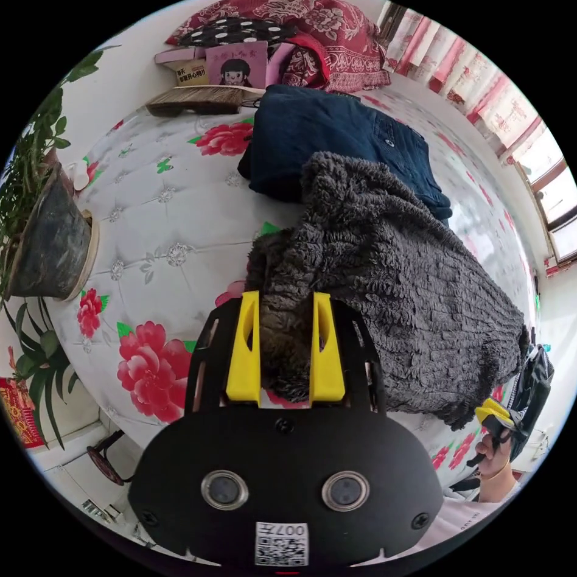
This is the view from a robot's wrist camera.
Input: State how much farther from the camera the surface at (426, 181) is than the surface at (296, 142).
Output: 3.3 cm.
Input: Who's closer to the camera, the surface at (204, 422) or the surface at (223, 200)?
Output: The surface at (204, 422).
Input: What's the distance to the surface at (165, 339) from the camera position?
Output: 15.3 cm.
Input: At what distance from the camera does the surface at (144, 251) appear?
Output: 17.0 cm.
